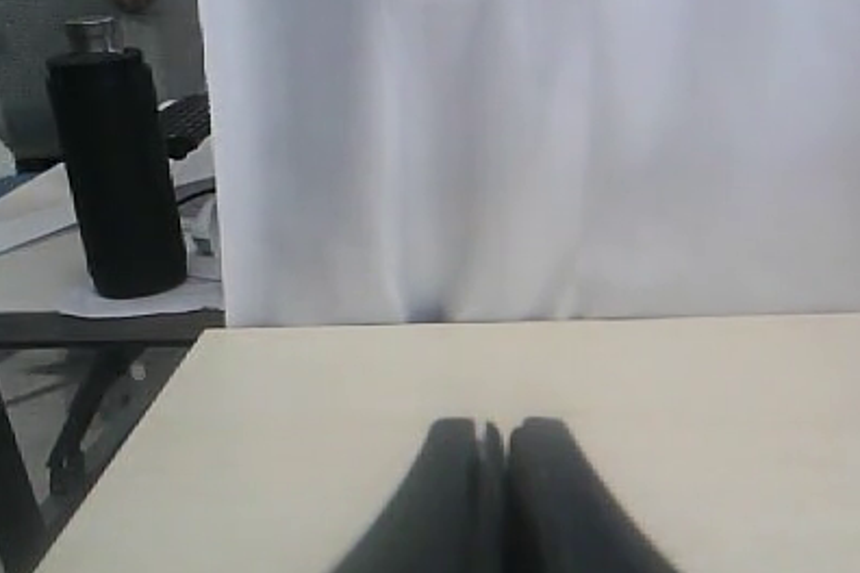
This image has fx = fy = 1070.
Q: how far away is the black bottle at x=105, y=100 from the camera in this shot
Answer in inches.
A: Roughly 29.5 inches.
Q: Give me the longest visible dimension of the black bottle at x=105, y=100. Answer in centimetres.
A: Roughly 20.2 centimetres.
